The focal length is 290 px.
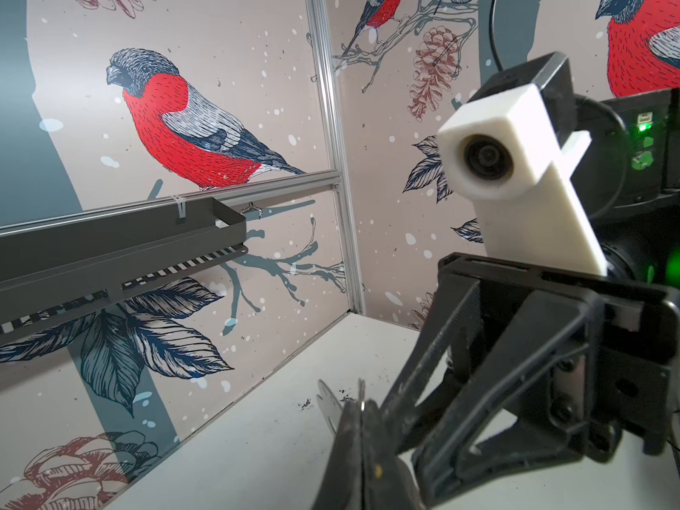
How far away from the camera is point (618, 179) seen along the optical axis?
0.139m

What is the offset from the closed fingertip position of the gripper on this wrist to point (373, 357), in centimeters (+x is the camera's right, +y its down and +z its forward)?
(8.1, 18.8, 61.8)

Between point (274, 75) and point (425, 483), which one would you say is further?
point (274, 75)

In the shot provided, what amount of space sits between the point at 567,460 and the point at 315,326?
0.795 metres

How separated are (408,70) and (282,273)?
1.824 feet

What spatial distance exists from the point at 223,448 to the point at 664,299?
64.8 cm

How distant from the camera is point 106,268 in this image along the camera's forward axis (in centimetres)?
37.1

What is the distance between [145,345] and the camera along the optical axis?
56.4cm

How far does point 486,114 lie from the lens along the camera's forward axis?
99 millimetres

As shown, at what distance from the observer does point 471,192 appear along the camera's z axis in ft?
0.398

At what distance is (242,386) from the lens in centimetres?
71.1

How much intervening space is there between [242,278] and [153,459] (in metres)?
0.355

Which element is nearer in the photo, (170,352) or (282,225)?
(170,352)

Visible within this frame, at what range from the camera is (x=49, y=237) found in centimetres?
41.3

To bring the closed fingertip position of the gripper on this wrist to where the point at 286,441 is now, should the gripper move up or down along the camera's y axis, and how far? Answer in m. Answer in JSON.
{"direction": "down", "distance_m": 0.270}

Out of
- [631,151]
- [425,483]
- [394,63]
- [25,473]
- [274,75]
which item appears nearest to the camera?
[425,483]

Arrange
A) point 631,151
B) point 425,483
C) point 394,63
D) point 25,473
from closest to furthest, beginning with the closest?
point 425,483
point 631,151
point 25,473
point 394,63

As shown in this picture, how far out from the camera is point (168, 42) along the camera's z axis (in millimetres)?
546

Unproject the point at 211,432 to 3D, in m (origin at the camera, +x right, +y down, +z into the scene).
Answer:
(-0.252, 0.328, 0.593)

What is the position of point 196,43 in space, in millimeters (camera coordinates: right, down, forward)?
(-281, -392, 580)

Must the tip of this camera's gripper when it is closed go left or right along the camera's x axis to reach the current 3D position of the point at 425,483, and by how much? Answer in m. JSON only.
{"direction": "right", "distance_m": 0.021}

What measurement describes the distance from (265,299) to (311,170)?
1.162ft

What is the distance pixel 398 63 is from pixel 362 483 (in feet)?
2.496

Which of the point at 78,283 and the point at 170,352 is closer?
the point at 78,283

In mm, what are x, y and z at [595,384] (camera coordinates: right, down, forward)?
(105, 50, 112)

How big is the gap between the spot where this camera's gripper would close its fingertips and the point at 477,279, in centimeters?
8.3

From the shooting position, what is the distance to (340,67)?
765mm
